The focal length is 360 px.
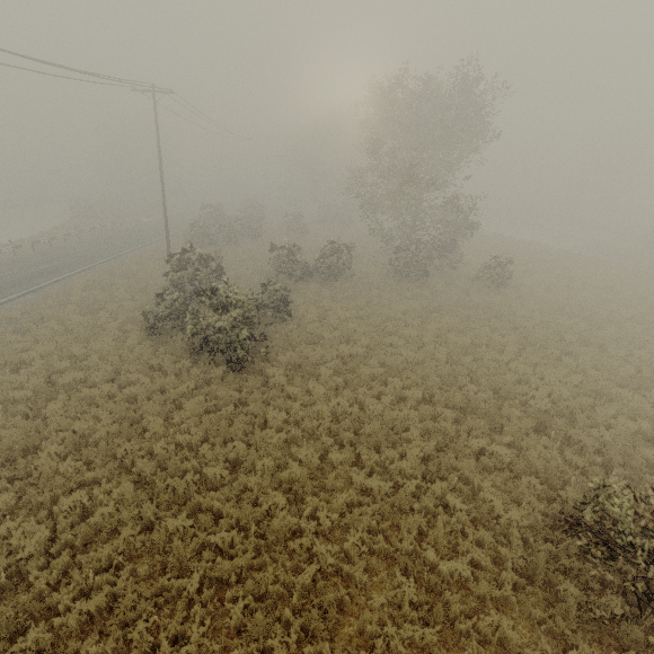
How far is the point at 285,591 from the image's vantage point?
264 inches

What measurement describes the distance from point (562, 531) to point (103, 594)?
917 centimetres

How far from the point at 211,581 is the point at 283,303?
13000 millimetres

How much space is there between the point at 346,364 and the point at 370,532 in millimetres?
6674

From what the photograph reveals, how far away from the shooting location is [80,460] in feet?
32.0

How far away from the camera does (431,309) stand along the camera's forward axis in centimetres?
2059

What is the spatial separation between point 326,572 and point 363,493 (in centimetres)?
221

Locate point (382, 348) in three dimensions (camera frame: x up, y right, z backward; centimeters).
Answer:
(-97, 249, -1625)

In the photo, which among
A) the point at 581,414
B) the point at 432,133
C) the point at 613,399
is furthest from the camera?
the point at 432,133

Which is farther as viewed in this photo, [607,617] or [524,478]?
[524,478]

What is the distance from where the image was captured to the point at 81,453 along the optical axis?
9980 mm

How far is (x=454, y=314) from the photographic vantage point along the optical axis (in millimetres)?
20578

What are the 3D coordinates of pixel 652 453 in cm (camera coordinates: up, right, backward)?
(-359, 921, -1051)

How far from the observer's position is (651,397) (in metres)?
13.8

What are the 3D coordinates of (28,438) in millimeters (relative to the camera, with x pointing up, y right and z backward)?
(-3018, -8137, -9660)

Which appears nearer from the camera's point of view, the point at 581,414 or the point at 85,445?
the point at 85,445

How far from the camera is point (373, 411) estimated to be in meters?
12.1

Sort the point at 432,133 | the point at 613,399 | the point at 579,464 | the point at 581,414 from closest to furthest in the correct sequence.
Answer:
the point at 579,464
the point at 581,414
the point at 613,399
the point at 432,133

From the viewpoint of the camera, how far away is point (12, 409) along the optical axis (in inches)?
433

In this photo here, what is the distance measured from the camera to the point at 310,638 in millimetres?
6352

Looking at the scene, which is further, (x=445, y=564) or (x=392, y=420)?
(x=392, y=420)
